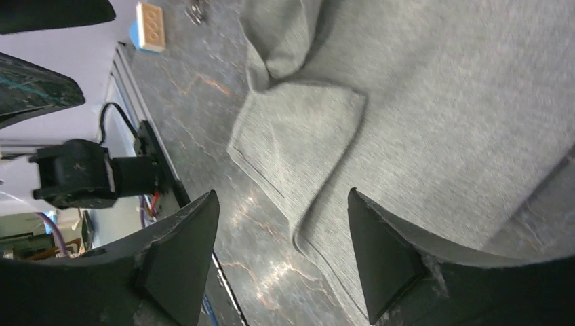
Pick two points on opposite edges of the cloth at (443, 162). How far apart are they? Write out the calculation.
Real size ≈ 25.7 cm
Endpoints: (235, 162), (557, 162)
Size in the image = 557 - 235 = 322 px
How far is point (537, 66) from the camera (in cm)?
15.0
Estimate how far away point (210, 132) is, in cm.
36.9
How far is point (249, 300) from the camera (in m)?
0.331
